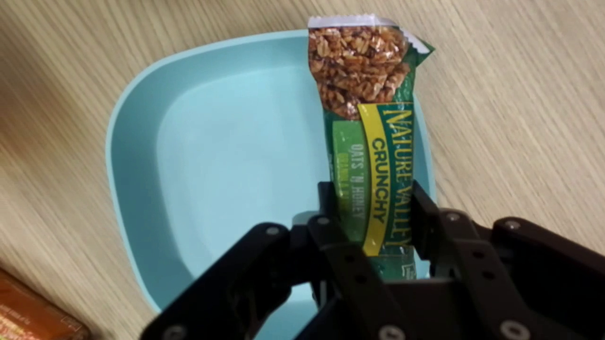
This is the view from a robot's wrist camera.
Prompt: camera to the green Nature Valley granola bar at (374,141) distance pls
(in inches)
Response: 6 in

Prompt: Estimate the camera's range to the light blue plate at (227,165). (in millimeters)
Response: 227 mm

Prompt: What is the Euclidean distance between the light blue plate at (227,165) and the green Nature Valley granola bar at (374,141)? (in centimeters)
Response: 12 cm

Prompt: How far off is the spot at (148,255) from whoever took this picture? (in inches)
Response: 9 in

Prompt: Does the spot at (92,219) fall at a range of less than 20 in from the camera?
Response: yes

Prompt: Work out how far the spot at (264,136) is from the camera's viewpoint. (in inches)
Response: 9 in

